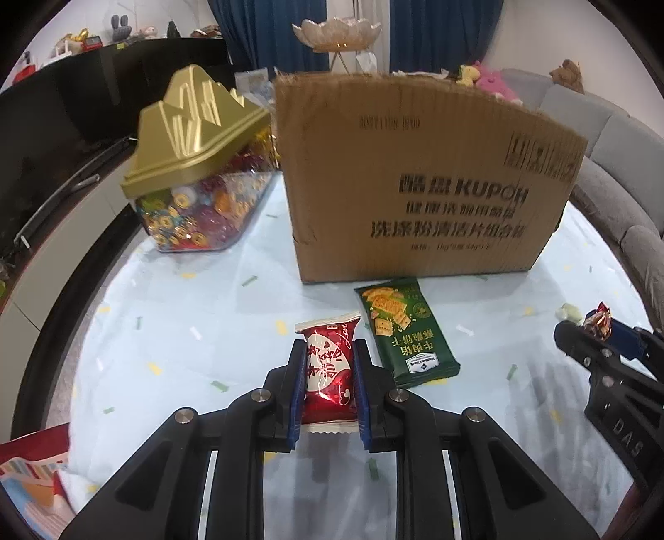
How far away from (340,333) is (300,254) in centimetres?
8.2

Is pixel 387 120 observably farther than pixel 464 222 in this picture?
No

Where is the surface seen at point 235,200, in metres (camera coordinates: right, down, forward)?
(-0.095, -0.084, 0.238)

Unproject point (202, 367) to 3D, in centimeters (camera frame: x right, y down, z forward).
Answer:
(-9.2, 6.2, 16.1)

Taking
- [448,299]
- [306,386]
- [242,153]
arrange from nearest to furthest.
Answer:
1. [306,386]
2. [448,299]
3. [242,153]

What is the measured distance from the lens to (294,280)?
213 mm

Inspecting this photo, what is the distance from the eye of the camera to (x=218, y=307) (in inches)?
7.79

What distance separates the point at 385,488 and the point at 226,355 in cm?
13.8

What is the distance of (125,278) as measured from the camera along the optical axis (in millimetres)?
222

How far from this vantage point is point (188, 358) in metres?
0.17

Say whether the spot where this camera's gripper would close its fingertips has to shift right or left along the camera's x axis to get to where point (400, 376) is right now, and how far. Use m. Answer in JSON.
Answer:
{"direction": "right", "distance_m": 0.042}

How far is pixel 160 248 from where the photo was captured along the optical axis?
247mm

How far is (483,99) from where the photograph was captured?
93mm

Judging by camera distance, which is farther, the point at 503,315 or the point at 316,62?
the point at 316,62

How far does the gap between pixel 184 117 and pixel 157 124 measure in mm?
27

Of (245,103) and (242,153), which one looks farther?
(245,103)

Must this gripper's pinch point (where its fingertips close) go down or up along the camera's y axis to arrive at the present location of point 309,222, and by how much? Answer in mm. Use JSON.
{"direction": "up", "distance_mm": 73}

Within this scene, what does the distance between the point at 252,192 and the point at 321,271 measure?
0.510 feet

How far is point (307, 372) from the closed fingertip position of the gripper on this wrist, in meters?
0.03

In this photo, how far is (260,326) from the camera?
0.18 m

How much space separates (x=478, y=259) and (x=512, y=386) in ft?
0.35

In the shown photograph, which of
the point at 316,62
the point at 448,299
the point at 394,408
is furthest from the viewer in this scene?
the point at 316,62

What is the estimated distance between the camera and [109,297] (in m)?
0.20

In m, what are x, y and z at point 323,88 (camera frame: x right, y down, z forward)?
(-0.003, -0.093, 0.097)

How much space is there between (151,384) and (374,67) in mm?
855

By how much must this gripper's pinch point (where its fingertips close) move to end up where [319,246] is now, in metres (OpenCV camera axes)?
(-0.007, -0.060, 0.044)

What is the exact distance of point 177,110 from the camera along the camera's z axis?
167mm
